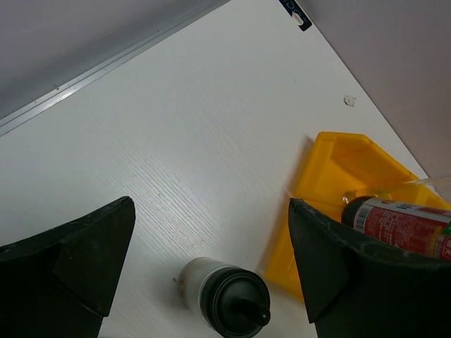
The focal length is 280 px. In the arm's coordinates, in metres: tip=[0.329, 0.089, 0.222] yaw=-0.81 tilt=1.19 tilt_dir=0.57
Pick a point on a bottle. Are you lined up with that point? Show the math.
Bottle: at (227, 295)
Spot straight below the gripper: (143, 225)
Offset right in the image ~ 0.060 m
Offset up in the image ~ -0.065 m
Image right, in the arm's axes = (cos(yaw), sin(yaw)) = (cos(-0.81), sin(-0.81)) = (0.689, -0.724)
Image up, in the arm's axes = (-sin(yaw), cos(yaw)) = (0.724, 0.689)
Move = offset right * image right + offset up * image up = 0.060 * (0.689, -0.724) + (-0.065) * (0.724, 0.689) = (-0.006, -0.088) m
Goal = tip + move = (0.329, 0.089) + (-0.006, -0.088) = (0.323, 0.001) m
Distance to move = sqrt((-0.006)**2 + (-0.088)**2) = 0.088 m
Lined up (within 0.02 m)? 0.088 >= 0.02, so no
